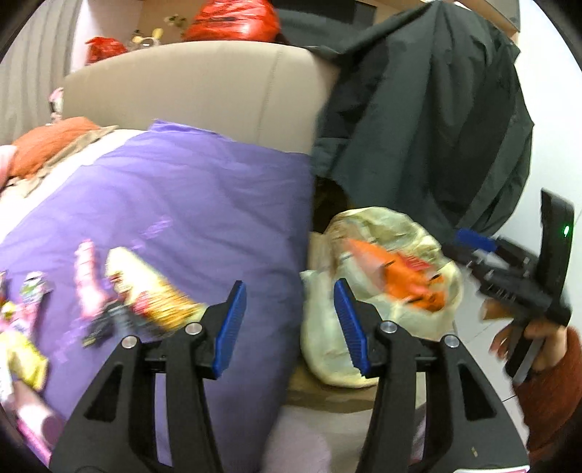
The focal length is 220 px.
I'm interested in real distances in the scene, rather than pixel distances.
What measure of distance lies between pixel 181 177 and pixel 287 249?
0.278m

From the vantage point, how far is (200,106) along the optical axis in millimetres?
598

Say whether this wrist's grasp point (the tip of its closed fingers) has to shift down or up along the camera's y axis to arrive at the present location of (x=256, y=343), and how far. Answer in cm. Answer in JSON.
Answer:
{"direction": "down", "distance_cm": 8.1}

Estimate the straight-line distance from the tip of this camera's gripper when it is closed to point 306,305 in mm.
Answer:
166

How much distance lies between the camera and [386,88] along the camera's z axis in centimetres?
39.8

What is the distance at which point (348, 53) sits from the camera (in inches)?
16.11

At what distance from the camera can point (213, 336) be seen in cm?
7.5

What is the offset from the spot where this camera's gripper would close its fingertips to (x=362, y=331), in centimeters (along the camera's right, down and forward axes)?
(2.8, 0.3, -5.4)

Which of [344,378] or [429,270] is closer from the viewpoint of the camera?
[344,378]

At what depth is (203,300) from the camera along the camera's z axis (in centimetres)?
23.2

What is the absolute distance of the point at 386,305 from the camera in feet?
0.672

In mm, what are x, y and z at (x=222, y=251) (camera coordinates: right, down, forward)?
(-90, 25, 293)

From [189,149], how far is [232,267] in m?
0.411

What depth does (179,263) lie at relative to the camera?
0.859 feet

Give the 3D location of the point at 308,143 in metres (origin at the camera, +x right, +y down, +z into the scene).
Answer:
(0.059, -0.267, 0.627)

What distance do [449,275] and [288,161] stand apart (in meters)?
0.460

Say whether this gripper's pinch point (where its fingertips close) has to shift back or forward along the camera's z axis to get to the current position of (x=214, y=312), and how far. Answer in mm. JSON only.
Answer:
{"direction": "back", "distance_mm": 42}

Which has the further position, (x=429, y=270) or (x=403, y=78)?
(x=403, y=78)

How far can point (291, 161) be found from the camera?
57.2cm

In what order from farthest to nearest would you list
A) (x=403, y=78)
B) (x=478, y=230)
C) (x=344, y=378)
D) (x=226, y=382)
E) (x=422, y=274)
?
(x=478, y=230), (x=403, y=78), (x=422, y=274), (x=344, y=378), (x=226, y=382)

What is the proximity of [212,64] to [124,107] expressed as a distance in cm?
42.6

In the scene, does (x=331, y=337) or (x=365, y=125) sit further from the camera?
(x=365, y=125)

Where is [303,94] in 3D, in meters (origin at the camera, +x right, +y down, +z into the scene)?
(0.041, -0.392, 0.548)

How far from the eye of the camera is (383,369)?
0.060m

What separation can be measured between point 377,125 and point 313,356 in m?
0.476

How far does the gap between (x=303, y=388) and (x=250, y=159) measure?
498 mm

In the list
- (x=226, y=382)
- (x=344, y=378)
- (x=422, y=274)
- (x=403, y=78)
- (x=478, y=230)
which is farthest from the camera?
(x=478, y=230)
